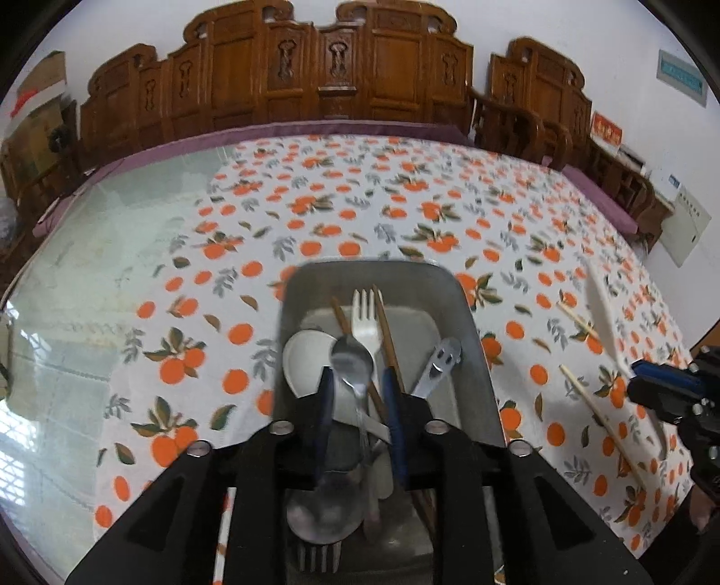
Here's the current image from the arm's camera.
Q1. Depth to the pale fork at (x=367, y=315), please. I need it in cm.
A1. approximately 21.0 cm

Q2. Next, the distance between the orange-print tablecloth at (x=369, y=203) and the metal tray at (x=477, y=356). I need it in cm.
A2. approximately 25.2 cm

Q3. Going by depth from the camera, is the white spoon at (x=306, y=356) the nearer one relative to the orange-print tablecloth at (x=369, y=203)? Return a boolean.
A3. true

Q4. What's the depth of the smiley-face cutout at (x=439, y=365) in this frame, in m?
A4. approximately 0.179 m

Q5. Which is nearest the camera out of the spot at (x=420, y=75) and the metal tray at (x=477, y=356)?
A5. the metal tray at (x=477, y=356)

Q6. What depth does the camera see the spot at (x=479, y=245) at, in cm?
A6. approximately 30.5 cm

